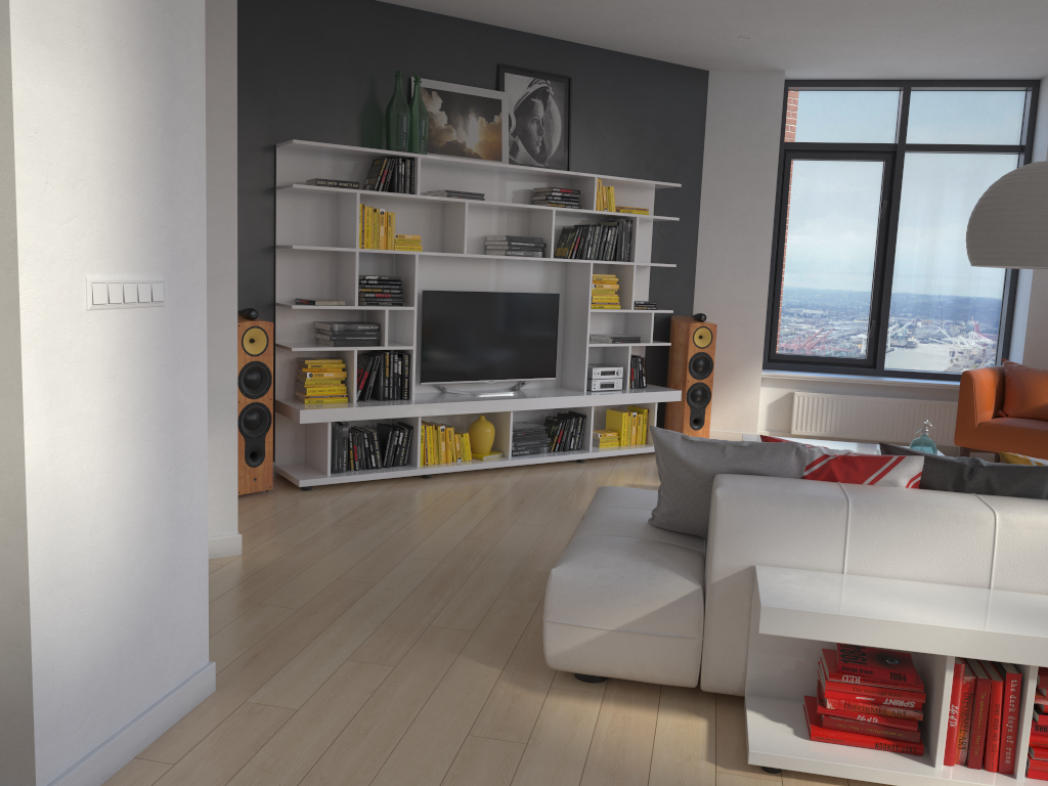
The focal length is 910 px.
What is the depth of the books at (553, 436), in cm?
655.8
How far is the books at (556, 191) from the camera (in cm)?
643.4
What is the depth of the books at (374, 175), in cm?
565.9
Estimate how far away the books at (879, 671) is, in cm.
263.6
